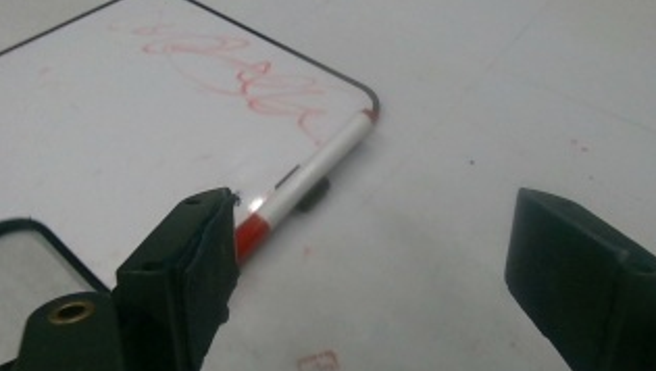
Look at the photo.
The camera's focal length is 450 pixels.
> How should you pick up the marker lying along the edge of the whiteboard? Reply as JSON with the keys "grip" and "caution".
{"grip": "close your jaws gently across the middle of the barrel", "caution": "avoid scraping or pushing the whiteboard beneath it"}
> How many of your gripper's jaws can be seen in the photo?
Two of your gripper's jaws can be seen.
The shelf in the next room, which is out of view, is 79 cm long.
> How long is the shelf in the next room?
The shelf in the next room is 79 cm long.
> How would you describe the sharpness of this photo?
Soft and slightly blurry
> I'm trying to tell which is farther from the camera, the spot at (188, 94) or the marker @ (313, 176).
Of the spot at (188, 94) and the marker @ (313, 176), the more remote from the camera is the spot at (188, 94).
